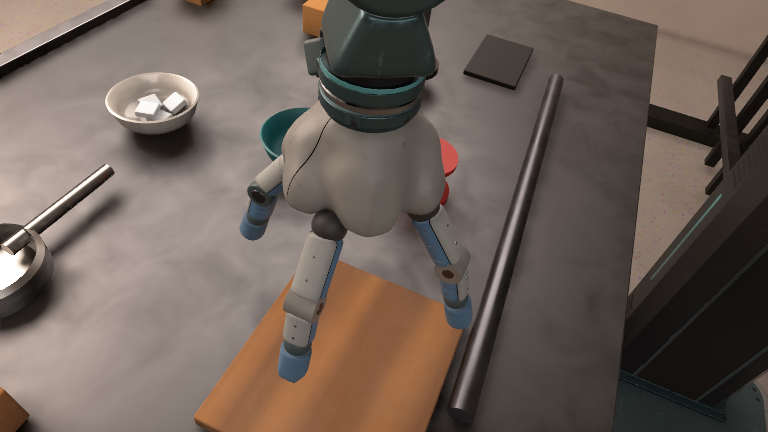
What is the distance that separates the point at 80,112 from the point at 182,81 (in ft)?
0.409

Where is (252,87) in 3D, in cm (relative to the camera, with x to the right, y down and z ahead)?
(-17.5, -17.1, 68.1)

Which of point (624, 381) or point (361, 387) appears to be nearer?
point (361, 387)

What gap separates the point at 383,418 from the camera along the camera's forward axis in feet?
1.272

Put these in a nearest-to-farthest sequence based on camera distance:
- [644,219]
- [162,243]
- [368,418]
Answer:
[368,418] < [162,243] < [644,219]

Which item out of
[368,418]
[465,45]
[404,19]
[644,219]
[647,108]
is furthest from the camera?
[644,219]

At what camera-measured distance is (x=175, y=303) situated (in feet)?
1.478

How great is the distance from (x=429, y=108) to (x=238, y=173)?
0.274 m

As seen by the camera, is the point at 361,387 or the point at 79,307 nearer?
the point at 361,387

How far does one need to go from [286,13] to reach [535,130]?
0.450 meters

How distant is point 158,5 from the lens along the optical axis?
80.2 cm

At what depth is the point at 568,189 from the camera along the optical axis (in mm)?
610

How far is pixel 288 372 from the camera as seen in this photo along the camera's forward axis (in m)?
0.349

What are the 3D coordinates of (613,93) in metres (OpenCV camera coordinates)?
(0.345, -0.184, 0.770)

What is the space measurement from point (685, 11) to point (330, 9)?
9.791 ft

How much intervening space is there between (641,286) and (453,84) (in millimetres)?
544

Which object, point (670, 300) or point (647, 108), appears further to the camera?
point (670, 300)

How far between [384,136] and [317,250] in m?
0.081

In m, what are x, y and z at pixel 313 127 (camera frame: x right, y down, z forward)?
(-0.041, -0.051, 0.297)

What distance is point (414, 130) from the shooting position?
0.300 meters

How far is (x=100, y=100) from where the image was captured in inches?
24.76

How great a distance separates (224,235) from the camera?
1.666ft

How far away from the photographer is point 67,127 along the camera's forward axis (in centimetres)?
59.0
